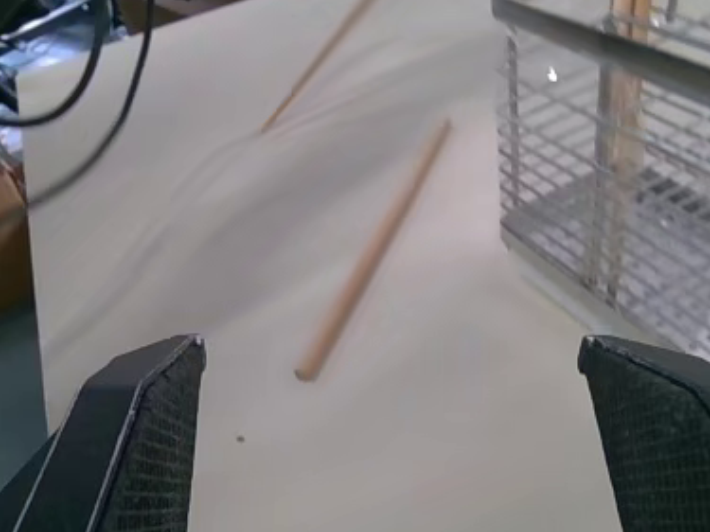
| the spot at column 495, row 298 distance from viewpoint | 372 millimetres |
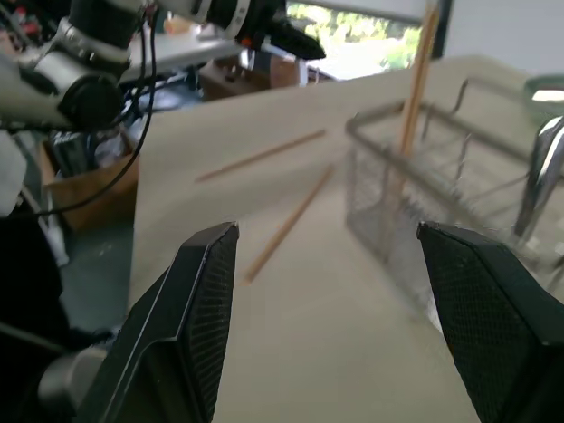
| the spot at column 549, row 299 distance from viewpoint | 63 millimetres |
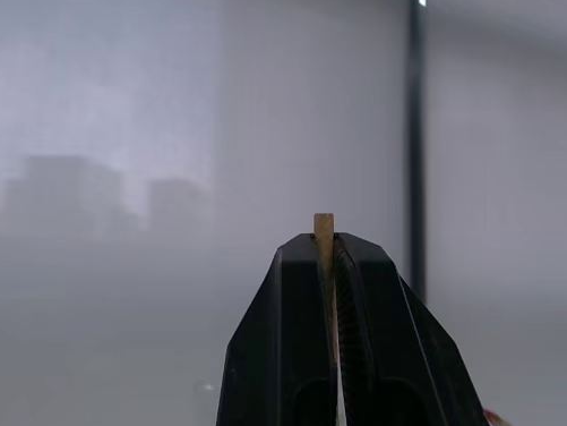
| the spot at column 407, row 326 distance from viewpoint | 68 millimetres |
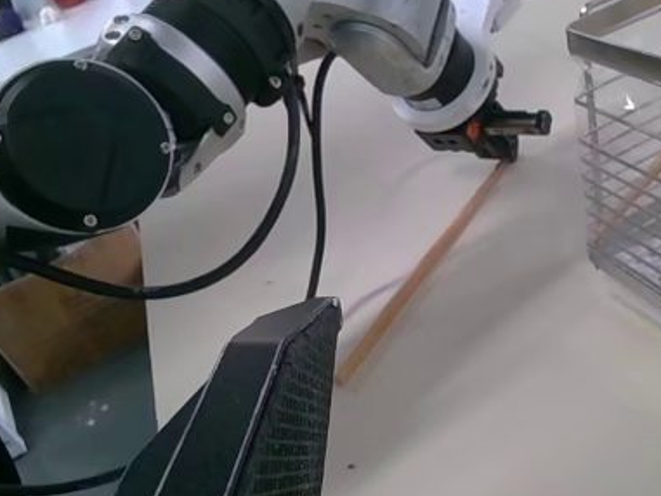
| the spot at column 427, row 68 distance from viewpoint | 362 millimetres |
